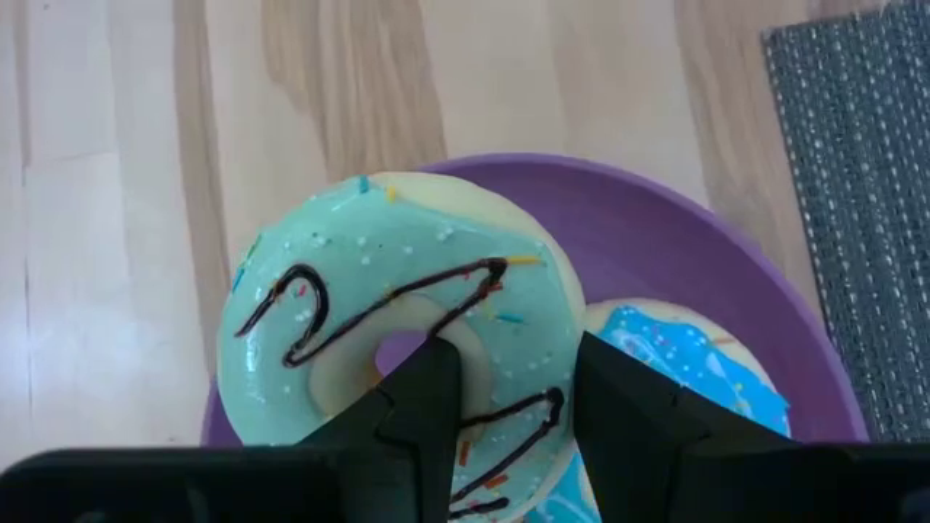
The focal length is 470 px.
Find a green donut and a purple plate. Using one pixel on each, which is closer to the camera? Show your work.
Green donut: at (398, 323), depth ~ 9.0 cm
Purple plate: at (699, 276), depth ~ 14.6 cm
Compare the depths: 9.0 < 14.6
Closer: green donut
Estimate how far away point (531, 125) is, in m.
0.167
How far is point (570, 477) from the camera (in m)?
0.125
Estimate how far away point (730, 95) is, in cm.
15.9
